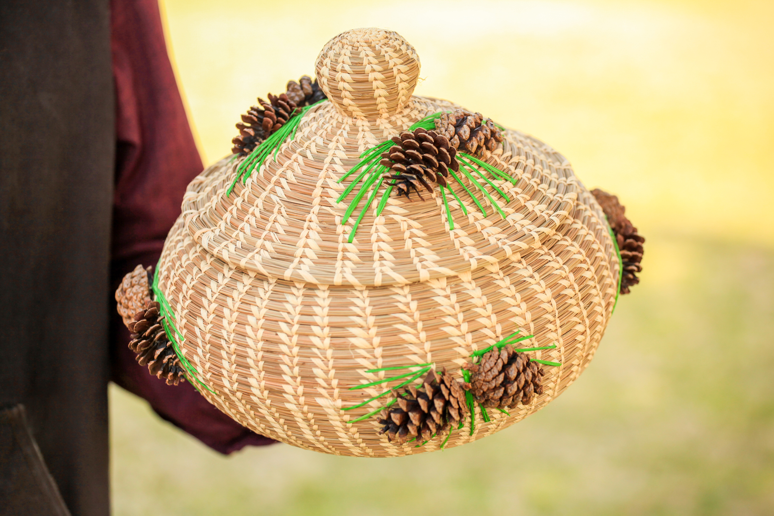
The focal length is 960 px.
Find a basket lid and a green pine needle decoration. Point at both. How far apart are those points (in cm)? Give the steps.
Basket lid: pixel (402, 230), depth ≈ 63.9 cm
Green pine needle decoration: pixel (379, 170), depth ≈ 65.3 cm
Difference in the image plane ≈ 4.4 cm
Depth difference = 65.3 − 63.9 = 1.4 cm
Total distance = √(difference in the image plane² + depth difference²) = √(4.4² + 1.4²) = 4.6 cm
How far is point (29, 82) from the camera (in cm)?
84.0
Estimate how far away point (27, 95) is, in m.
0.841
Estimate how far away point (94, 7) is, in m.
0.853
